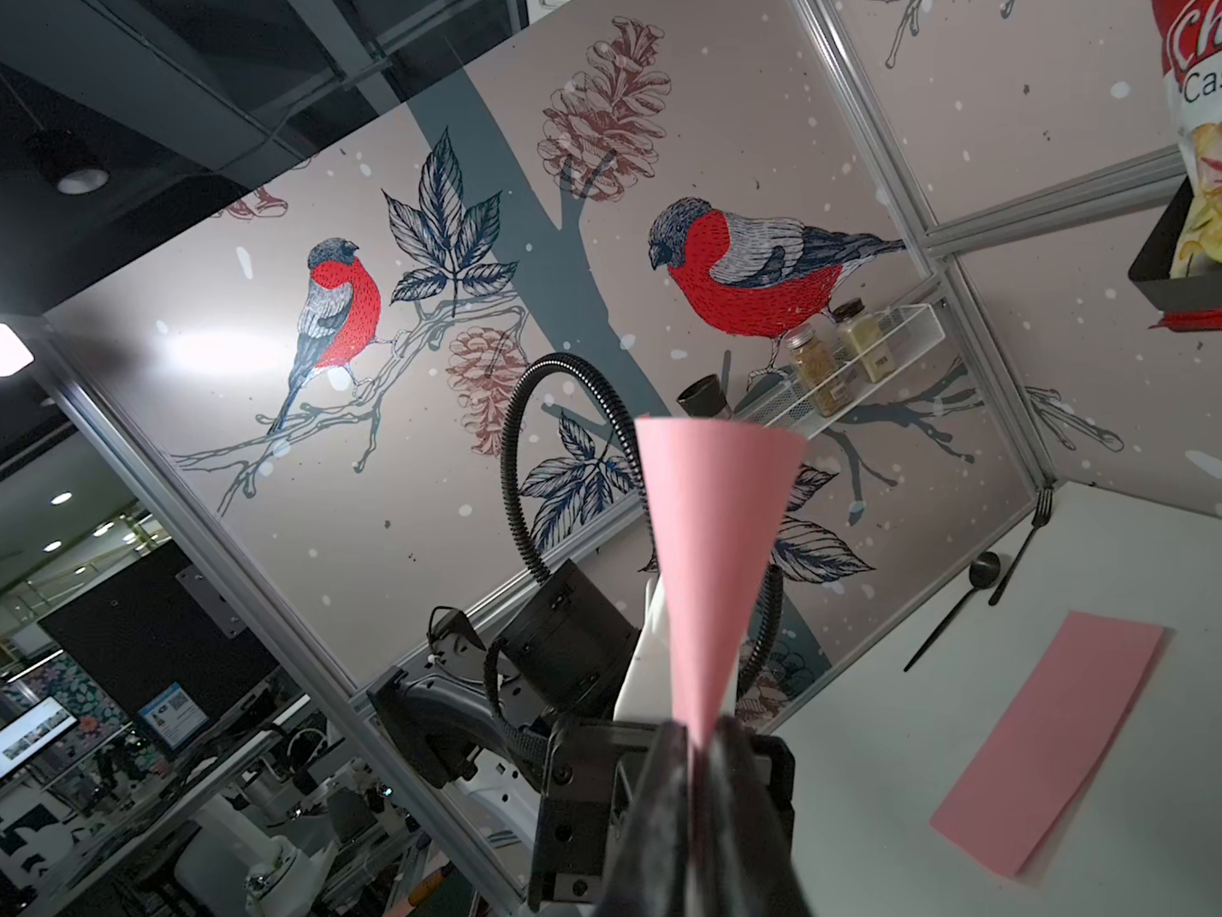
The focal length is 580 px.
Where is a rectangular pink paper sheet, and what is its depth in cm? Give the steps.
Pixel: (1026, 773)
Edges: (970, 855), (1128, 621)
Size in pixels = √((1128 − 970)² + (855 − 621)²) = 282 px
Actual size ≈ 29.9 cm
Depth = focal length × actual size / size in pixels = 580 × 29.9 / 282 = 61.5 cm
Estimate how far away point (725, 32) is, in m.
0.799
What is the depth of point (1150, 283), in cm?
45.8
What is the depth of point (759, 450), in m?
0.081
